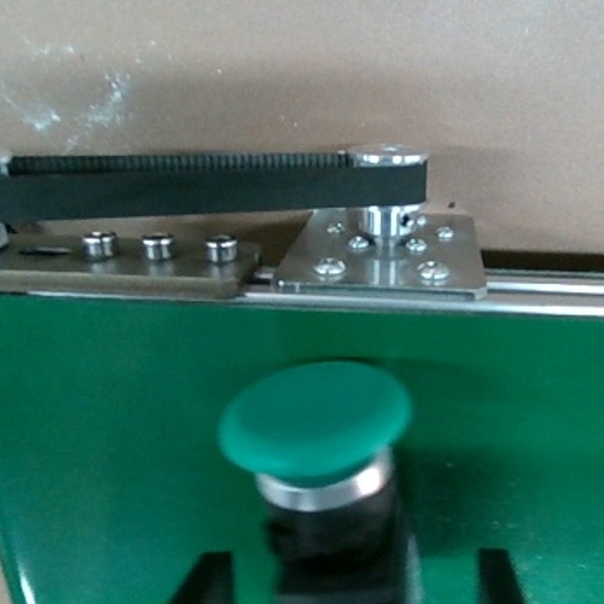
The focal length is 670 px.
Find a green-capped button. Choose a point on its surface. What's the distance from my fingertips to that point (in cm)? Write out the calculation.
Where the fingertips would meet: pixel (356, 583), depth ~ 16.4 cm
Green-capped button: pixel (307, 426), depth ~ 14.5 cm
Ahead = object depth - fingertip depth = 14.5 - 16.4 = -1.9 cm
Right of the fingertips ~ -0.9 cm
Down from the fingertips ~ -4.1 cm
Straight-line distance = sqrt(ahead**2 + right**2 + down**2) = sqrt((-1.9)**2 + (-0.9)**2 + (-4.1)**2) = 4.6 cm
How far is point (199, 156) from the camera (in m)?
0.205
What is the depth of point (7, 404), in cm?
16.6
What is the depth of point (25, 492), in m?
0.178
